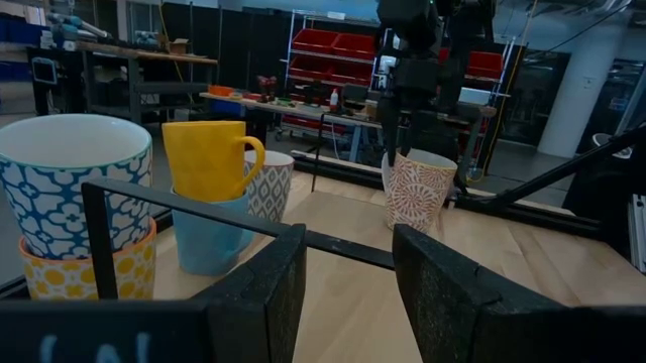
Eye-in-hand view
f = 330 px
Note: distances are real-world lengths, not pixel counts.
d(point x=432, y=107, point x=224, y=53): 4259 mm
point x=224, y=53 observed depth: 4131 mm
point x=397, y=303 distance from viewpoint: 318 mm
point x=432, y=107 depth: 430 mm
point x=404, y=193 camera depth: 441 mm
